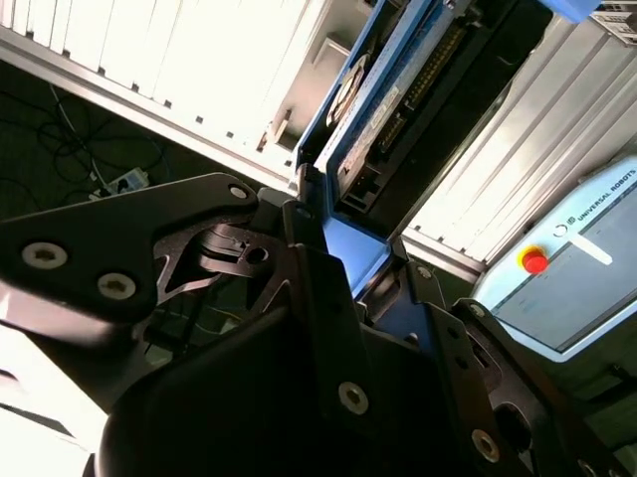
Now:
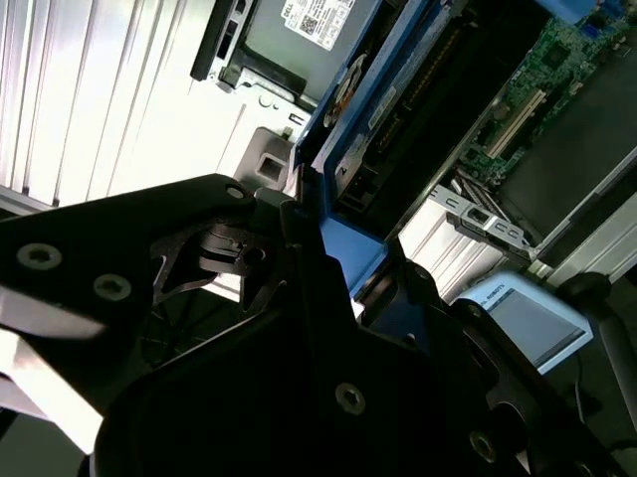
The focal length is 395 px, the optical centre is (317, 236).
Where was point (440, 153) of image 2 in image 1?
moved
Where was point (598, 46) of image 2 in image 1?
out of view
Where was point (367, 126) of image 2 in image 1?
moved
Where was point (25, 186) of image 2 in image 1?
[66, 46]
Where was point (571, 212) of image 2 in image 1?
out of view
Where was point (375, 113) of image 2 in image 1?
moved
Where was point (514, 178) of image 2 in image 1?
out of view
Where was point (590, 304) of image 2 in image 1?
out of view
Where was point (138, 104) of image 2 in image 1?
out of view
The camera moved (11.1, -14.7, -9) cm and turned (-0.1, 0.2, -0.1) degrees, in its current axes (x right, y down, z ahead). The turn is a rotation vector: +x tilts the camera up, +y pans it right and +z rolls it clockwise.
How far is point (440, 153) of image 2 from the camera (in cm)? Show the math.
In image 1: it moved, so can't triangulate
Depth: about 12.4 cm
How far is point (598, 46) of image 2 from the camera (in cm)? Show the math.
In image 1: out of view, so can't triangulate
Depth: about 40.8 cm
